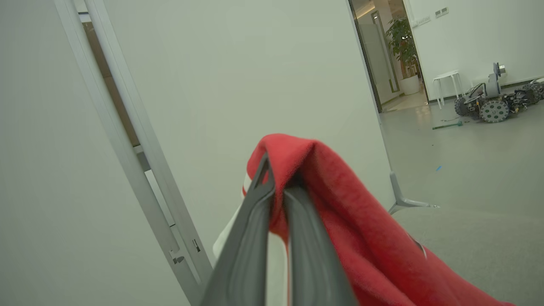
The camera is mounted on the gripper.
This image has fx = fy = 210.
Query: Depth ordering question: pixel (395, 72) in front of pixel (216, 27) relative to the camera? Write 1 for yes and 0 for no.
Result: 0
Query: Depth ordering question: pixel (70, 111) in front of the pale partition located at (255, 64) relative to the camera? Write 1 for yes and 0 for no.
Result: 1
Query: Depth ordering question: pixel (434, 245) in front of pixel (243, 46) relative to the camera? Write 1 for yes and 0 for no.
Result: 1
Query: Give me the range from the camera to pixel (60, 223). I need it in centimeters.
Result: 38.9 cm.
